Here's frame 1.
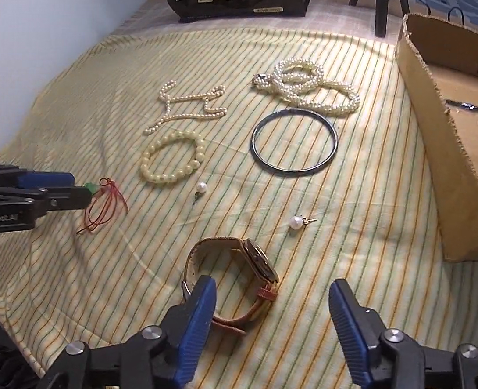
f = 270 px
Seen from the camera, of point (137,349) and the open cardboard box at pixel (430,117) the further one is the open cardboard box at pixel (430,117).
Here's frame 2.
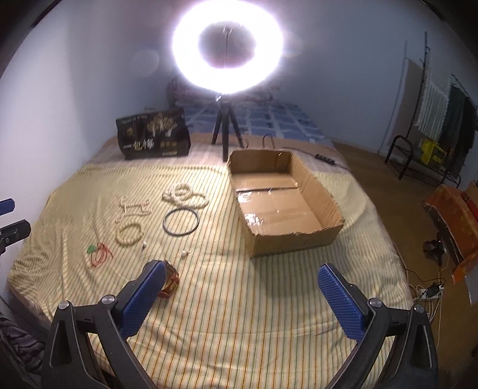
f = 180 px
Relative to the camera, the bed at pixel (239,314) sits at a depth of 225 mm.
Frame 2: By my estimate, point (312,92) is 1423 mm from the camera.
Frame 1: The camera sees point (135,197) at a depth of 225 mm.
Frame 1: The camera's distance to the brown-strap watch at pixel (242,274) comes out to 172 mm.
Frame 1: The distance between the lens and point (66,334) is 175 mm.
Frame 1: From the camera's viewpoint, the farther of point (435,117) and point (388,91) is point (388,91).
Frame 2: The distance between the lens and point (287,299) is 242 mm.
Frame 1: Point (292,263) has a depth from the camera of 170 mm.
